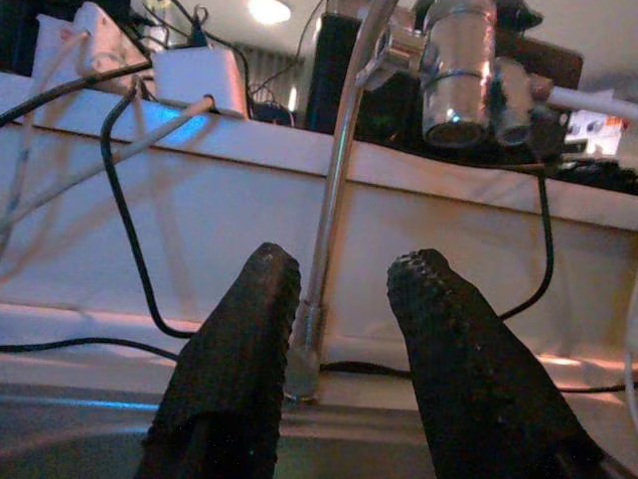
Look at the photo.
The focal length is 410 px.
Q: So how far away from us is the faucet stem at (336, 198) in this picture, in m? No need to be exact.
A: 0.34 m.
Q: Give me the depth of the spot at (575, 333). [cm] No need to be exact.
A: 48 cm.
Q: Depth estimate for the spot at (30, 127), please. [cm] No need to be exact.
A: 30 cm.
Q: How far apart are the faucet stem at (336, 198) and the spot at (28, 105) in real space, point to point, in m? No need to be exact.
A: 0.24 m.
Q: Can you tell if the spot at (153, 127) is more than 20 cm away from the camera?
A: Yes.
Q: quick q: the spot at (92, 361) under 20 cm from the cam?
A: No.
